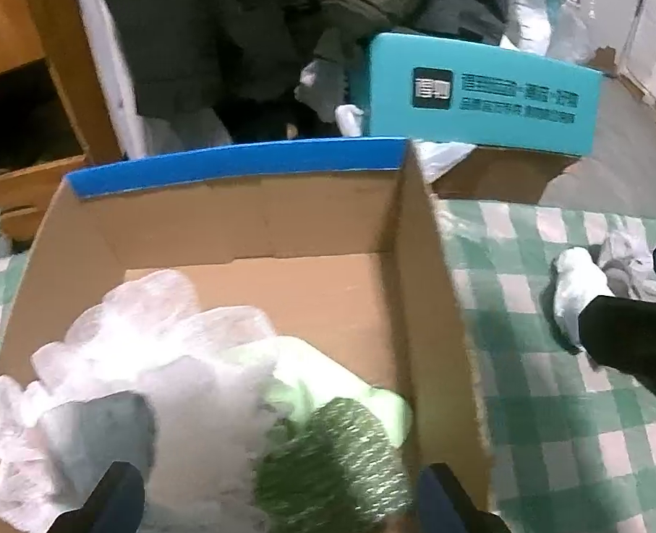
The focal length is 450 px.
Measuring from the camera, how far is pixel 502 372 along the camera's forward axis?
291 mm

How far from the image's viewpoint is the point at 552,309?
1.096 ft

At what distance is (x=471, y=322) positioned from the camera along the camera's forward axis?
0.310 metres

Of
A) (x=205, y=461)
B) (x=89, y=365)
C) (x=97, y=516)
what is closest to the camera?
(x=97, y=516)

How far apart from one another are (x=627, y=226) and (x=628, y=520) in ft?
0.930

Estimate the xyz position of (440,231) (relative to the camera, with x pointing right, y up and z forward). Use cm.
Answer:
(5.4, 1.8, 20.9)

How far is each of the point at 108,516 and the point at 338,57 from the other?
19.95 inches

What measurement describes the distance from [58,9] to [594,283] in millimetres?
755

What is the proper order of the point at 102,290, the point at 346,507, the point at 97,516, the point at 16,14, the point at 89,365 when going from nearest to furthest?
the point at 97,516
the point at 89,365
the point at 346,507
the point at 102,290
the point at 16,14

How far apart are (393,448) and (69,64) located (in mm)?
697

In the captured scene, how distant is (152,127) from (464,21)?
0.478m

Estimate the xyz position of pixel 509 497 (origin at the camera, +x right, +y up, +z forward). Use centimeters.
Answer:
(11.9, -13.8, 23.4)

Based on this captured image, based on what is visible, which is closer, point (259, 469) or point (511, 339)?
point (259, 469)

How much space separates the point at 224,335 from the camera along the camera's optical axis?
0.682 ft

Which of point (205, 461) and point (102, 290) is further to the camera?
point (102, 290)

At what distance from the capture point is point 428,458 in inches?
8.84

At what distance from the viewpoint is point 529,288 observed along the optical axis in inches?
13.44

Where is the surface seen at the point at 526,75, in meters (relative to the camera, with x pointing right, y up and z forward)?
(0.255, 0.254, 0.493)

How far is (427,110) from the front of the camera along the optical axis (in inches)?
20.05

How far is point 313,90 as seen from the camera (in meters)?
0.620

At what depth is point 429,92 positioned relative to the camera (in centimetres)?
49.6

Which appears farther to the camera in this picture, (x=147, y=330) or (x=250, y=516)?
(x=147, y=330)

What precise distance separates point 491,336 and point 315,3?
0.495 meters
